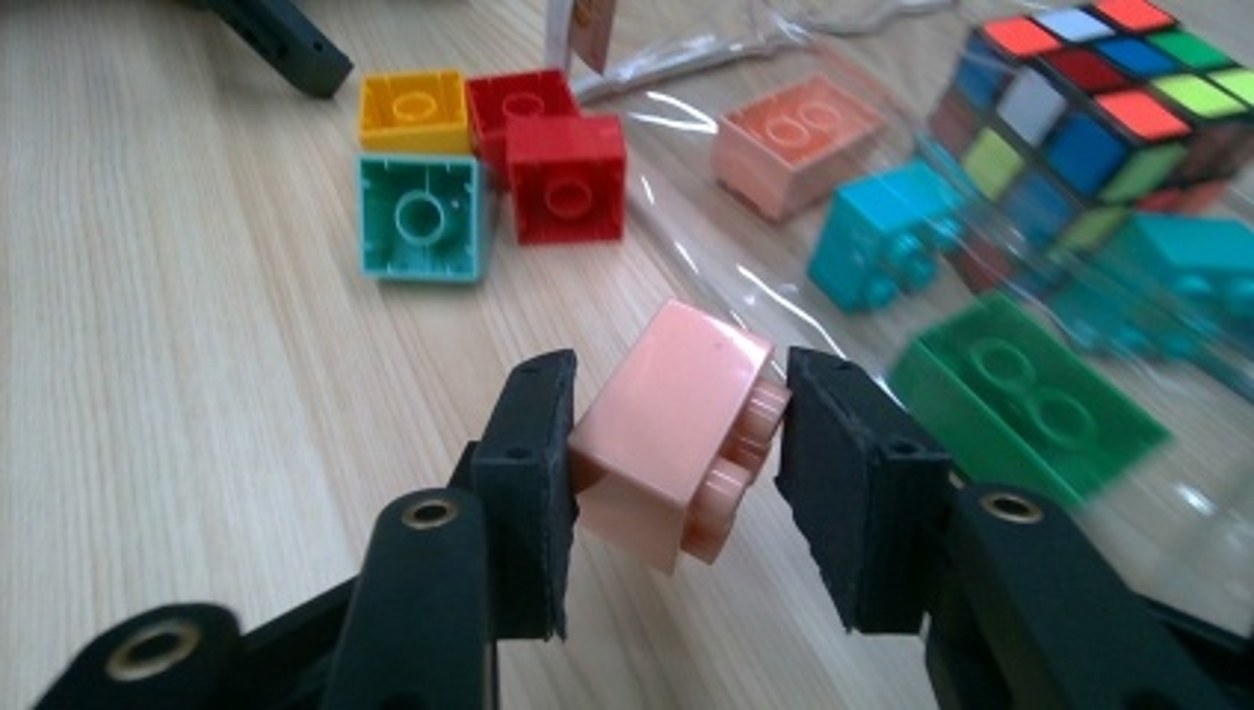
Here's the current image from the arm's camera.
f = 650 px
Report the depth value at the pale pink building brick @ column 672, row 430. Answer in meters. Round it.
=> 0.08 m
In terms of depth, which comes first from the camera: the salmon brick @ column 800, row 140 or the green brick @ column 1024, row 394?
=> the green brick
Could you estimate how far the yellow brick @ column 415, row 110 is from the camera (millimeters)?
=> 200 mm
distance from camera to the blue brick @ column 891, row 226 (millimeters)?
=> 158 mm
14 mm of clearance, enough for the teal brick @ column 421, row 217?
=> no
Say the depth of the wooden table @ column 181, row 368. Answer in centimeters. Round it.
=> 16 cm
